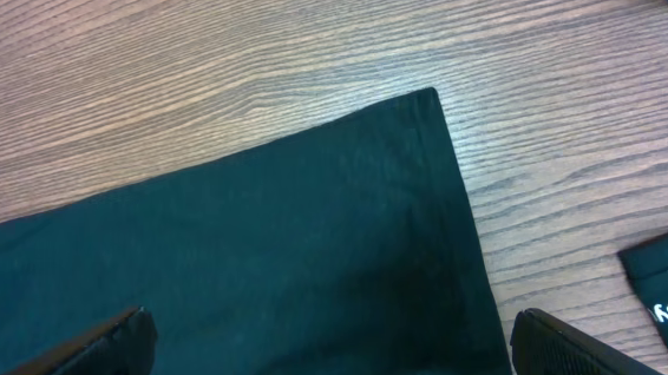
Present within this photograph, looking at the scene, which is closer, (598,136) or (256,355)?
(598,136)

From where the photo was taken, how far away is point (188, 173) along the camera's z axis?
0.874ft

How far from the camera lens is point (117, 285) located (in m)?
0.269

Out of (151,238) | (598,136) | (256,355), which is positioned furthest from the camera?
(151,238)

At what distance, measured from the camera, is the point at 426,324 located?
0.753ft

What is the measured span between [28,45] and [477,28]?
338 mm

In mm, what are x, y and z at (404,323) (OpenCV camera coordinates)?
(43, 83, 232)

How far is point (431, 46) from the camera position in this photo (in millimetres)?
243

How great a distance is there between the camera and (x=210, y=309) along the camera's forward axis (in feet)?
0.837

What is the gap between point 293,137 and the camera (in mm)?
255

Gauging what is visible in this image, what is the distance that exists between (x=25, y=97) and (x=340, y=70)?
0.824 ft

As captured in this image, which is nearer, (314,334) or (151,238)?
(314,334)

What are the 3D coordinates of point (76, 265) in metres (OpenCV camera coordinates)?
(-0.188, 0.057, 0.277)

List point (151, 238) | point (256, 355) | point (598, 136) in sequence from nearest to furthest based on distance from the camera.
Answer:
point (598, 136) → point (256, 355) → point (151, 238)

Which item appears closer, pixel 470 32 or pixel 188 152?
pixel 470 32

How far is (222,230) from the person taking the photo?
258mm

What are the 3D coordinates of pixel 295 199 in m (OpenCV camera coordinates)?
(-0.025, 0.008, 0.251)

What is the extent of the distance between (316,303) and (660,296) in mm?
187

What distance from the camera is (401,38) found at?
0.247 meters

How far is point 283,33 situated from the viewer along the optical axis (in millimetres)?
262

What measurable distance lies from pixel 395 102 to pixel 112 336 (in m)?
0.206

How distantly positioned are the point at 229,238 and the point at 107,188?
0.103 m

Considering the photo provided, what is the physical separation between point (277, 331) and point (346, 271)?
0.060 metres
